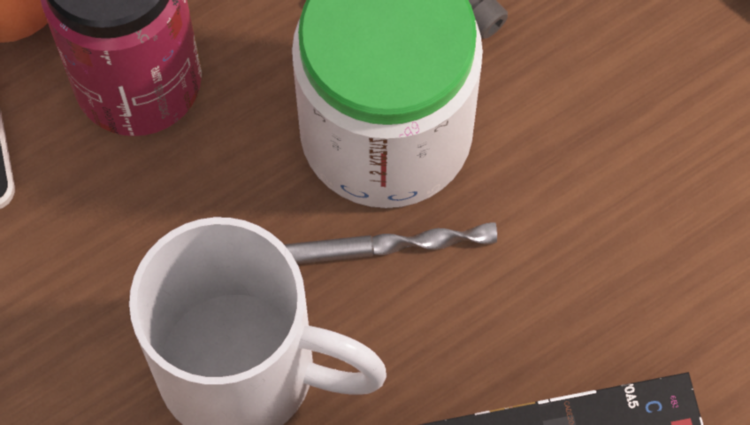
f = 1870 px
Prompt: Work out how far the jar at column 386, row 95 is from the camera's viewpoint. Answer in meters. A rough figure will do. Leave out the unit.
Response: 0.80

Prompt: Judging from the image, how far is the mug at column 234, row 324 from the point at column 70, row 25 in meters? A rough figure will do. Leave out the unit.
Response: 0.16

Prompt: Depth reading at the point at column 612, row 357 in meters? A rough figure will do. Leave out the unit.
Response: 0.87

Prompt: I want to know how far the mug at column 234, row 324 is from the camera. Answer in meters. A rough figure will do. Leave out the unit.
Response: 0.87

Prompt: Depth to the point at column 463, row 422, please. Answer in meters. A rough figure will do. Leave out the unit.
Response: 0.82

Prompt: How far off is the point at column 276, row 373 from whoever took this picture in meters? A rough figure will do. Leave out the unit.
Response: 0.78

